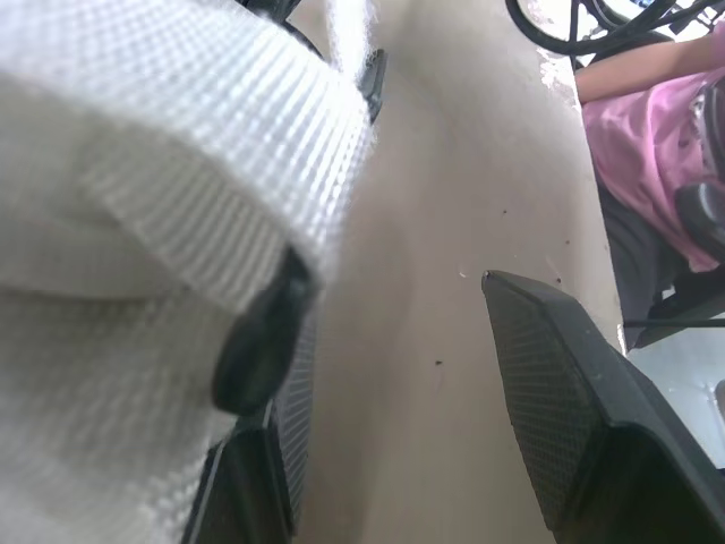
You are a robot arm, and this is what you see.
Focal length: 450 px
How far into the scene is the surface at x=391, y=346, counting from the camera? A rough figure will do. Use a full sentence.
The surface at x=391, y=346 lies at roughly 12 cm from the camera.
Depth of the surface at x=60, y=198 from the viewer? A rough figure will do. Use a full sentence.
From the viewpoint of this photo, the surface at x=60, y=198 is 5 cm away.
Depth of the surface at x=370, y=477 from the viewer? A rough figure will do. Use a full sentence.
Measured from the camera, the surface at x=370, y=477 is 10 cm away.
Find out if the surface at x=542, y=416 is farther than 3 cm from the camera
yes
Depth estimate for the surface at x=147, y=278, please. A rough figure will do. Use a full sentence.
In this image, the depth of the surface at x=147, y=278 is roughly 6 cm.
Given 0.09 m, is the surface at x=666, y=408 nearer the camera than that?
yes
